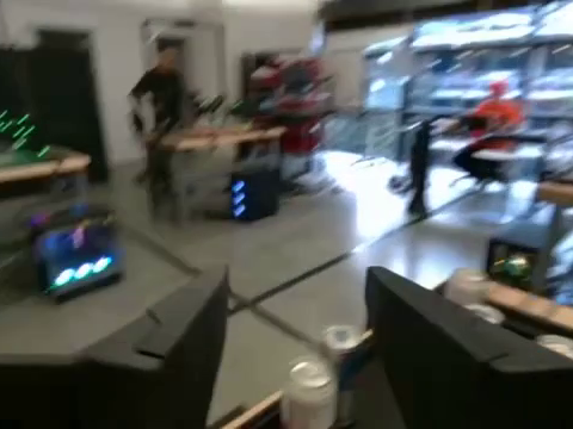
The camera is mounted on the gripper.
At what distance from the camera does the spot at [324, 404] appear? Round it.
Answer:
It's roughly 0.46 m from the lens.
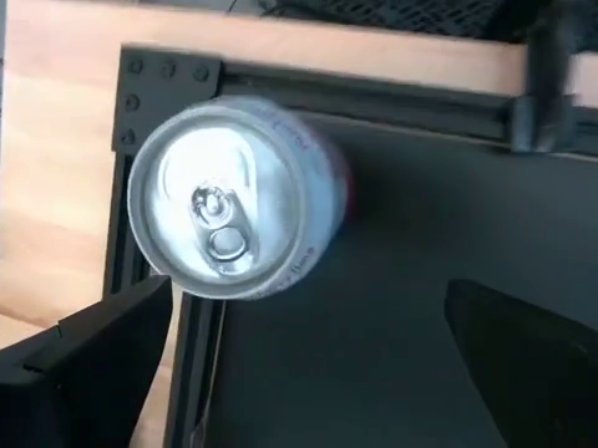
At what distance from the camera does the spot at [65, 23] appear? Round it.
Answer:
It's roughly 0.25 m from the lens.
